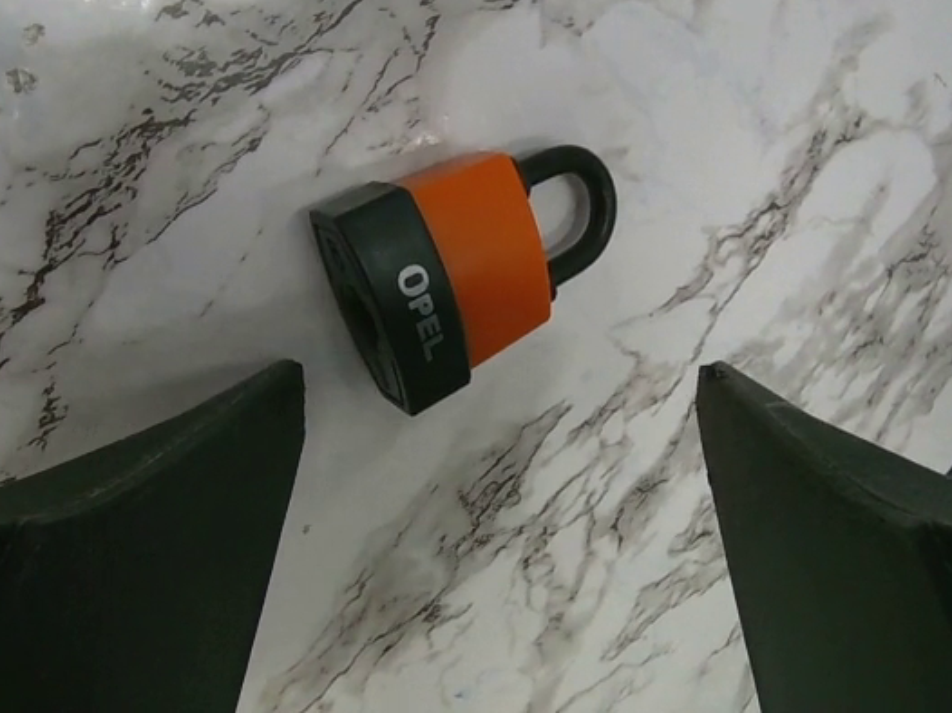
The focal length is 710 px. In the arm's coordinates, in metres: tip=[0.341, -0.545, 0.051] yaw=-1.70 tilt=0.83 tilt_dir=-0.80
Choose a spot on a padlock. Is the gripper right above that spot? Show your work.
Padlock: at (440, 270)
Going straight down, the gripper lands at: (483, 366)
Error right in the image ~ -0.012 m
Error up in the image ~ 0.025 m
Image right, in the arm's axes = (cos(yaw), sin(yaw)) = (cos(-1.70), sin(-1.70)) = (-0.129, -0.992)
Image up, in the arm's axes = (-sin(yaw), cos(yaw)) = (0.992, -0.129)
Move = error right * image right + error up * image up = -0.012 * (-0.129, -0.992) + 0.025 * (0.992, -0.129) = (0.026, 0.009) m
Target = tip + move = (0.341, -0.545) + (0.026, 0.009) = (0.367, -0.536) m
Distance to move = sqrt(0.026**2 + 0.009**2) = 0.028 m
Lined up (within 0.02 m)? 0.028 >= 0.02, so no
